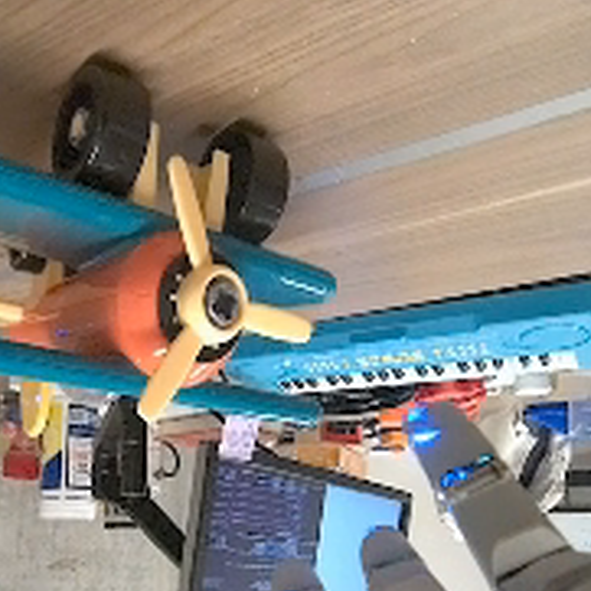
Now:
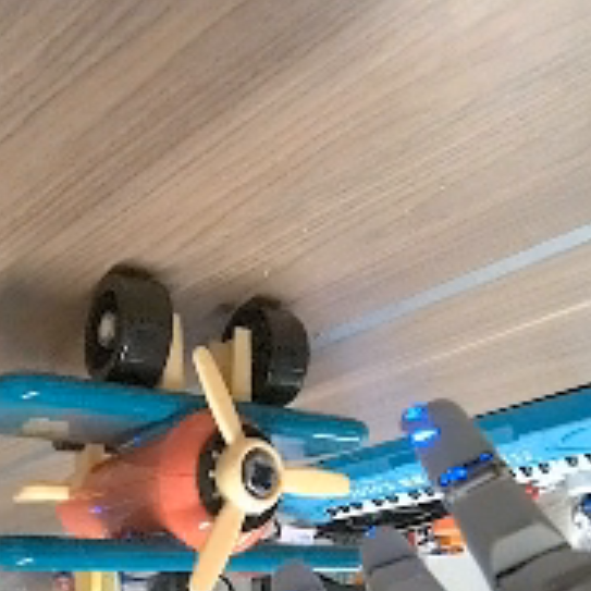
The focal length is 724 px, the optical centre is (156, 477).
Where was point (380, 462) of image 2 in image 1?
[343, 336]
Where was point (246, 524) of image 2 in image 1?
[202, 354]
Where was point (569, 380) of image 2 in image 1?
[538, 272]
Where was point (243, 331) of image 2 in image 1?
[222, 155]
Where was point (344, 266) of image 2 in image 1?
[338, 97]
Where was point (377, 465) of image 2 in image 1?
[339, 339]
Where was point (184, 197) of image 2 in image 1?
out of view
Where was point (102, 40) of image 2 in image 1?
out of view
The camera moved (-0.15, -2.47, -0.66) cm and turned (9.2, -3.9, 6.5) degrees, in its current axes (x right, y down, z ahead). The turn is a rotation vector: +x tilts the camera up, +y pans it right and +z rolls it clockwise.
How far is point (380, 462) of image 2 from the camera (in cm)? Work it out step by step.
In image 1: (343, 336)
Lens distortion: small, but non-square pixels can throw off triangulation
Estimated depth ≈ 82.6 cm
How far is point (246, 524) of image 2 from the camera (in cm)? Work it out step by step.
In image 1: (202, 354)
Lens distortion: small, but non-square pixels can throw off triangulation
Estimated depth ≈ 38.5 cm
